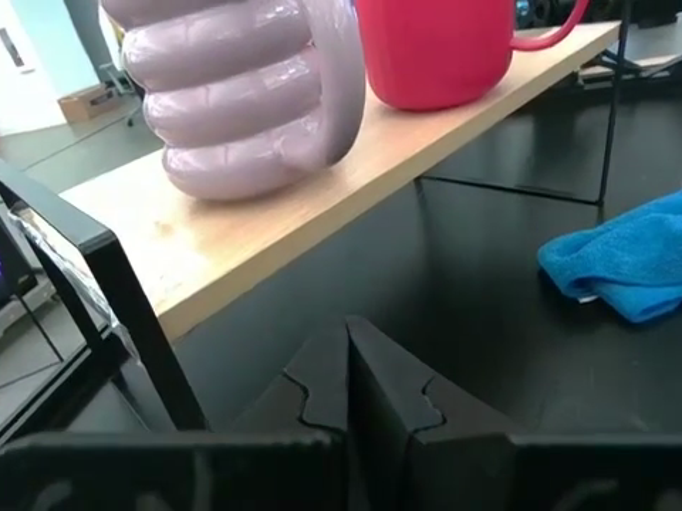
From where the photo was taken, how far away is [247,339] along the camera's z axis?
1.188 feet

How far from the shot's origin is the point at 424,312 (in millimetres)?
348

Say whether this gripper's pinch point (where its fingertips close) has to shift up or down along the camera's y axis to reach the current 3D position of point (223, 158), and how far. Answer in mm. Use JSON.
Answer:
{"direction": "up", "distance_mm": 61}

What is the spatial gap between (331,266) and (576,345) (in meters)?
0.21

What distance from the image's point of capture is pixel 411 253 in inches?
16.56

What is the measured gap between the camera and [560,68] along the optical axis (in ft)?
1.02

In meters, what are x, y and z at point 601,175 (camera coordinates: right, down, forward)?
(0.233, -0.072, 0.431)

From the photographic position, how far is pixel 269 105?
0.601ft

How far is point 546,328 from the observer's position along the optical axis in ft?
1.03

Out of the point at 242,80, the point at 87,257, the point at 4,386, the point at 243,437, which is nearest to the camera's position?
the point at 243,437

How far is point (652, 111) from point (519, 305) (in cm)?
39.3

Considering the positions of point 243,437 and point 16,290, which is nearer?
point 243,437

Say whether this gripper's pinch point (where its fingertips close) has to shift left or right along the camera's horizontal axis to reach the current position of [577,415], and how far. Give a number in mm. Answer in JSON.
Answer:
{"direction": "right", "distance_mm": 125}

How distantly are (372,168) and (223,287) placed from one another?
0.310 ft

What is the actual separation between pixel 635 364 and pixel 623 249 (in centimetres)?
8.4

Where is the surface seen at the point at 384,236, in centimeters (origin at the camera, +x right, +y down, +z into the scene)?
(4.1, -1.9, 45.5)

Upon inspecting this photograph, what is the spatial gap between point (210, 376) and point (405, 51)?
0.25 meters

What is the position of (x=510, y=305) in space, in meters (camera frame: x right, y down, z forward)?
(0.120, 0.036, 0.338)

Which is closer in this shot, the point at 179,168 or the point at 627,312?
the point at 179,168

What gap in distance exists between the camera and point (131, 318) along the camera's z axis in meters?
0.13

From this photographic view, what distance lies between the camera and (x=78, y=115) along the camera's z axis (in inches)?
206.78

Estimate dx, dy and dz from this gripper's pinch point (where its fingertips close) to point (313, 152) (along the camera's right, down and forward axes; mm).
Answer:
(-12, -59, 65)

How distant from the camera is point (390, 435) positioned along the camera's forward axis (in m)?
0.07

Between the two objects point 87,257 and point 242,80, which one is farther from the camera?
point 242,80

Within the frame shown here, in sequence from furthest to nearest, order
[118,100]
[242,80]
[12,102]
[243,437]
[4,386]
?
[118,100] > [12,102] > [4,386] > [242,80] > [243,437]

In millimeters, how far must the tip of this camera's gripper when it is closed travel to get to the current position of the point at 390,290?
273

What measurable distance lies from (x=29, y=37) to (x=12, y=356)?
14.547 feet
